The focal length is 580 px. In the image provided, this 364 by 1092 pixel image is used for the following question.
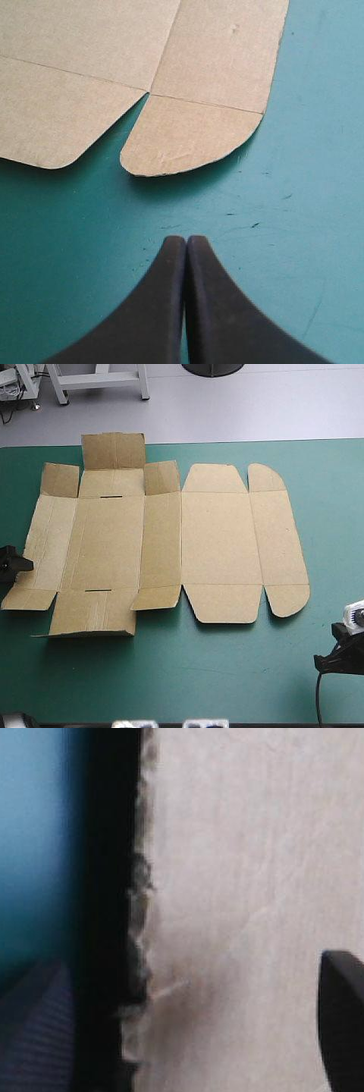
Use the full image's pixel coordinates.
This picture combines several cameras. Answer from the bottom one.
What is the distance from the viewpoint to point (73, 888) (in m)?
0.125

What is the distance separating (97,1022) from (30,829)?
4.7 cm

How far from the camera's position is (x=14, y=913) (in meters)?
0.119

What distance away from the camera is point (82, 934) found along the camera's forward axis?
0.129 metres

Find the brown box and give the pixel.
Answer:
(285, 827)

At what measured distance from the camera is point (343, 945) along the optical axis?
188mm

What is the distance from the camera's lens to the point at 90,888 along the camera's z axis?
0.418ft

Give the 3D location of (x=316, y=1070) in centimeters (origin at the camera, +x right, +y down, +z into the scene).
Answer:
(4.1, 4.9, 18.5)

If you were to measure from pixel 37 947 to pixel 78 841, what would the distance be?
0.077 feet

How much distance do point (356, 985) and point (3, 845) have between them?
0.233 ft

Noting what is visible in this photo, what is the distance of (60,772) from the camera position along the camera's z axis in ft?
0.388

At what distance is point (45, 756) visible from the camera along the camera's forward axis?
11.6 cm

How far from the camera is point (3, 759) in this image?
0.111 metres

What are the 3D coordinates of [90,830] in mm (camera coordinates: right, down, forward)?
(-20, -17, 125)
